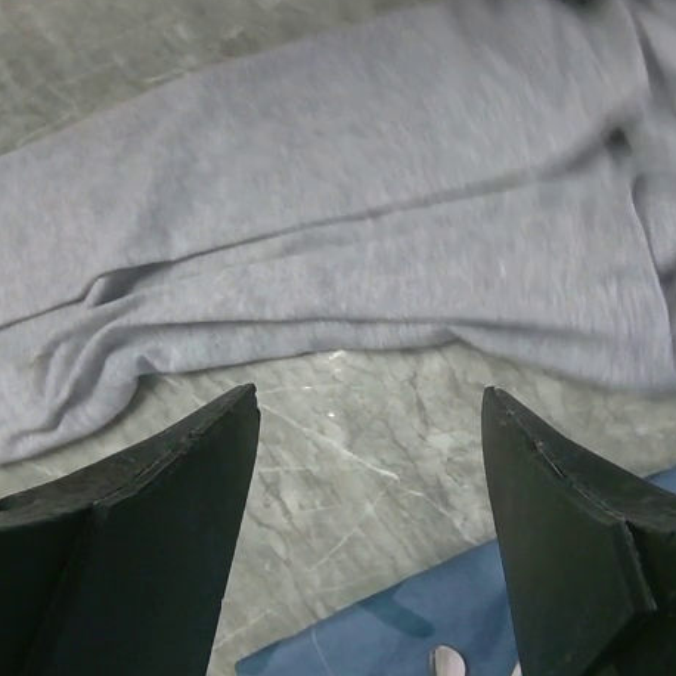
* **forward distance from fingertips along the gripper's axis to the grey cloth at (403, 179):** 16.4 centimetres.
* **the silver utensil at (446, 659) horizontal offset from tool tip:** 3.2 centimetres to the right.
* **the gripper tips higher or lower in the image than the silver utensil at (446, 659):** Higher.
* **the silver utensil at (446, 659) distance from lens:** 26.3 centimetres.
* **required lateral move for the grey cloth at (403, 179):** Right.
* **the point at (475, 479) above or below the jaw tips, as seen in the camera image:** Below.
